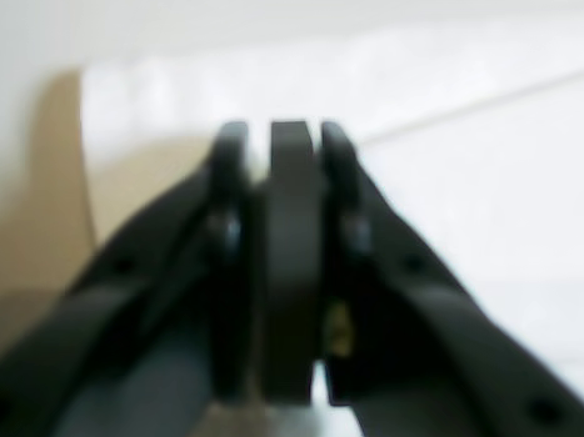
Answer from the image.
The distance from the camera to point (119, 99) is 16.0 centimetres.
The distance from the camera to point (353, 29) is 15.5 centimetres.
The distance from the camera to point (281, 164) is 10.7 centimetres.
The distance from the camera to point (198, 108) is 15.9 centimetres.
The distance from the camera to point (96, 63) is 15.9 centimetres.
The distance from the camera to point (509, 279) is 16.5 centimetres.
